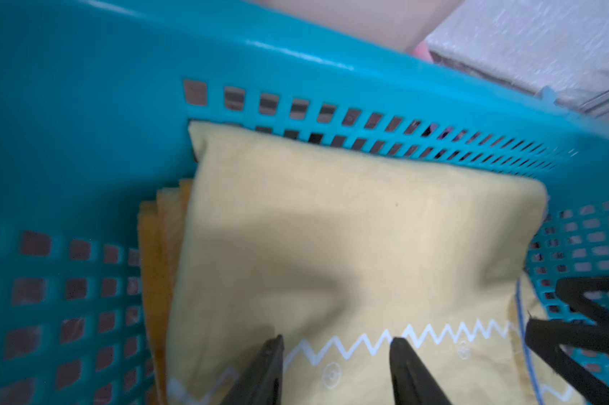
In the approach direction, what's the distance between the fingertips and the basket at (108, 72)? Round it. Answer in a sentence.
The forward offset of the basket at (108, 72) from the gripper's fingertips along the gripper's pointing direction is 0.01 m.
Tell me whether the basket at (108, 72) is left or right of the end effector. Answer in a sentence.
With respect to the fingers, the basket at (108, 72) is located on the left.
